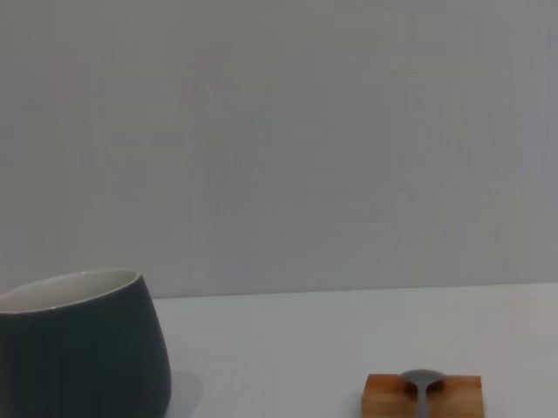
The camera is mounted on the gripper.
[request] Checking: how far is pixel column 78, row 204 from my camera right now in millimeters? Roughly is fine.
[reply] 553
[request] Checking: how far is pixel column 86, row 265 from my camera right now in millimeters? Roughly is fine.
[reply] 576
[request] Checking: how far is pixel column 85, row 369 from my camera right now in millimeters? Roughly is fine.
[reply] 267
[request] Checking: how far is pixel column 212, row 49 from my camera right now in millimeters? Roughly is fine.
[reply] 491
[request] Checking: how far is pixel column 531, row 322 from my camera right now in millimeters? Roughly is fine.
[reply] 404
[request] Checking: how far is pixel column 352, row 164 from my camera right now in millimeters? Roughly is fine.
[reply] 498
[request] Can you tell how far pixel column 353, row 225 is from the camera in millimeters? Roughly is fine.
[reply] 511
